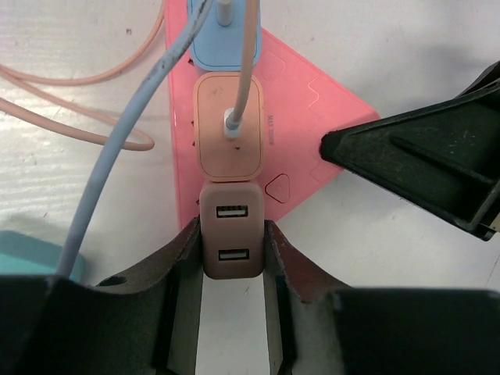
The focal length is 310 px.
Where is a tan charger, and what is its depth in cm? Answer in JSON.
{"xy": [232, 233], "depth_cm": 12.2}
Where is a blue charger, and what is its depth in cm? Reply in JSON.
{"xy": [226, 51], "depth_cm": 11.5}
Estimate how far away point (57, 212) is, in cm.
16.5
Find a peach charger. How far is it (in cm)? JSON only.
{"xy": [215, 148], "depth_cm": 11.9}
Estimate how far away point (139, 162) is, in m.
0.18
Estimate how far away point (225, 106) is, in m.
0.12
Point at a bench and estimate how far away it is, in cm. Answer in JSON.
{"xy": [406, 62], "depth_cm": 25.0}
